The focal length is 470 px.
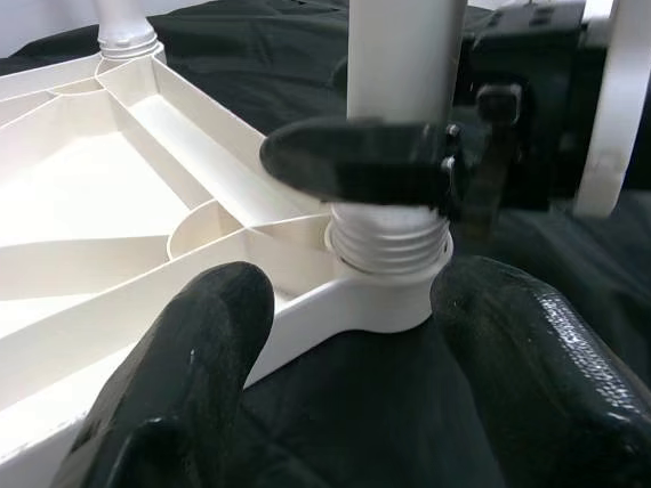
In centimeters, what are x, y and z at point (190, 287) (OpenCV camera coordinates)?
(-2.4, 0.8, 8.2)

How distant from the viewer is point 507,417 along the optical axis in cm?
6.7

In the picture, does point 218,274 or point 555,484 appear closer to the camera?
point 555,484

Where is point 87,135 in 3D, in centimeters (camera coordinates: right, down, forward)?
(-13.8, -6.3, 26.5)

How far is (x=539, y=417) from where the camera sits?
0.060 m

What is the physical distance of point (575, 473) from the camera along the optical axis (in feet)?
0.186

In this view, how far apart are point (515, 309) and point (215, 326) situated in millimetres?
44

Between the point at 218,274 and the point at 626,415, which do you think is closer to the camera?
the point at 626,415

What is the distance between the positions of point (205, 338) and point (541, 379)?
4.5 cm

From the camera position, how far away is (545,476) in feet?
0.200

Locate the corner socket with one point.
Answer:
(391, 250)

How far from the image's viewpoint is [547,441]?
5.9 cm

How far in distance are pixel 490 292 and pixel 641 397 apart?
2.5cm

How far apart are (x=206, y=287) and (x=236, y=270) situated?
0.013 meters

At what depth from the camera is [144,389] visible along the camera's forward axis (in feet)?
0.183

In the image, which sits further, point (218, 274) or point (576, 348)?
point (218, 274)

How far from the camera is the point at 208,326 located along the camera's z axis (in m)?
0.067

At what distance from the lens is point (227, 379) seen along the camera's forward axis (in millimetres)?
67
